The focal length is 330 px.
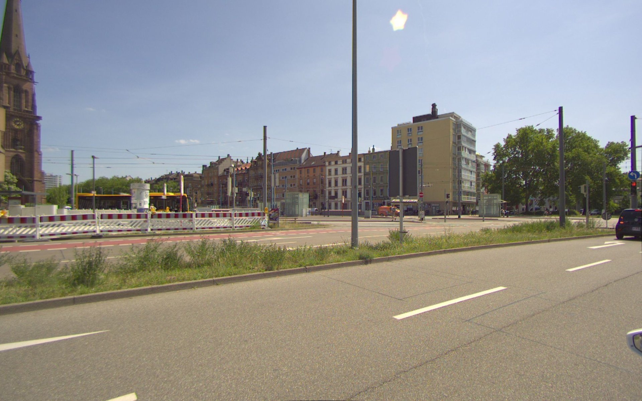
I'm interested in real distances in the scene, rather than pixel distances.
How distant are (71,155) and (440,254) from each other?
38679 millimetres

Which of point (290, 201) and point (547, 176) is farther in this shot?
point (547, 176)

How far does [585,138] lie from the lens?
254 ft

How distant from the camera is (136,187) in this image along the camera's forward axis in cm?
2123

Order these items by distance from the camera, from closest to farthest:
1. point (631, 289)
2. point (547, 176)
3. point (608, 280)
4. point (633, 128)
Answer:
point (631, 289) < point (608, 280) < point (633, 128) < point (547, 176)

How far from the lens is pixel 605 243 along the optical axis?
42.0 feet

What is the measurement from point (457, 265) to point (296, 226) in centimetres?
1424

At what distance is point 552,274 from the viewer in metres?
6.96

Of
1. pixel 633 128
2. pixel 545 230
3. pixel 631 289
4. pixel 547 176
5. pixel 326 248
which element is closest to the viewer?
pixel 631 289

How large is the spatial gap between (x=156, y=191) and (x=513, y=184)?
253 feet

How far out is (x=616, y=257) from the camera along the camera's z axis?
30.7 feet

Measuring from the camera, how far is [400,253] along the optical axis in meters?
8.99

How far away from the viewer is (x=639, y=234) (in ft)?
56.4

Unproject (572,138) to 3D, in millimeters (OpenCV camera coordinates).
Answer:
(56718, -13994, 74820)

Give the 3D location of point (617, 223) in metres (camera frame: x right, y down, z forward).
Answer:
(14.18, 0.97, 15.91)

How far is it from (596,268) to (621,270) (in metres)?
0.48

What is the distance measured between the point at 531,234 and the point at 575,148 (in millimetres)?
74859

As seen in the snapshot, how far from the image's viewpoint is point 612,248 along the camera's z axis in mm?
11304

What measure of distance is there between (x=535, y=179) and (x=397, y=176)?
81576 mm

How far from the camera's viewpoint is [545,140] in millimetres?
70518

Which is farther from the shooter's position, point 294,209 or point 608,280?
point 294,209

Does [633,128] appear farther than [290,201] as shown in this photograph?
No

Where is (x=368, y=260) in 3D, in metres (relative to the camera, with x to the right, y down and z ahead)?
(1.12, 1.38, 8.21)
